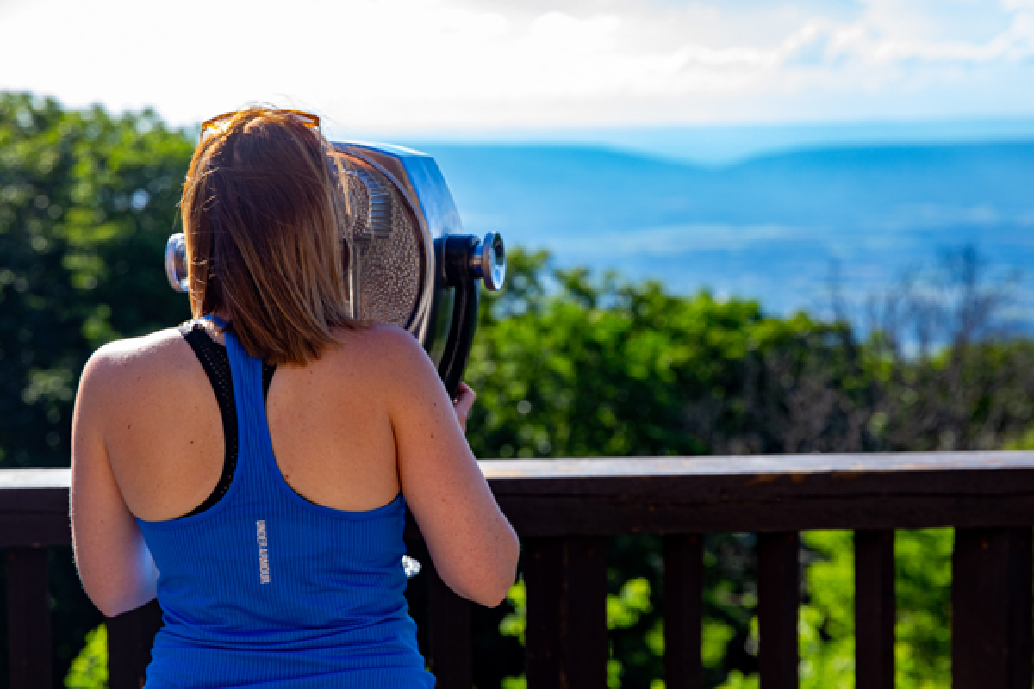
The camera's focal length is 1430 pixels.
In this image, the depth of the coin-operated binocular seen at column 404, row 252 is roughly 74.1 inches.
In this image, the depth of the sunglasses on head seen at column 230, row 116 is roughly 67.0 inches.
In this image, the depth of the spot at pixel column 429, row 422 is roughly 65.5 inches.
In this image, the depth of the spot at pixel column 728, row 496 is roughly 82.9 inches.
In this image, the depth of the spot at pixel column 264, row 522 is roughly 64.2 inches.
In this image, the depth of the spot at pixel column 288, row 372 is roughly 64.3 inches.
